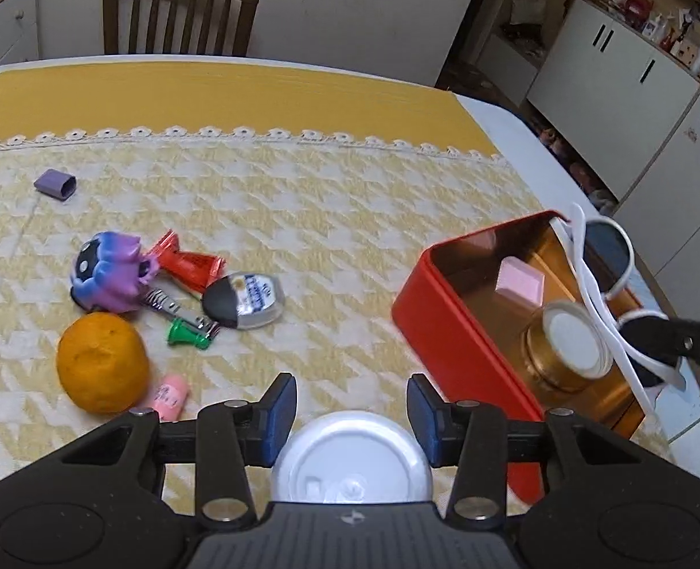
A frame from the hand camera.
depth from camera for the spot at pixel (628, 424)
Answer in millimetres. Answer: ~261 millimetres
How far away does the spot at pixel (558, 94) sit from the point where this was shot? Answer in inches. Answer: ~84.9 inches
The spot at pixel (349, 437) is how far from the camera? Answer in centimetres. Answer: ~11.2 centimetres
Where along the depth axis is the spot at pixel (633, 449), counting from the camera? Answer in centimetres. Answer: ~6.8 centimetres
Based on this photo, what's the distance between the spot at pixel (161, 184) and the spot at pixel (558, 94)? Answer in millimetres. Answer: ~2524 millimetres
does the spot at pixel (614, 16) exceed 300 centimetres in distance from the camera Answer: no
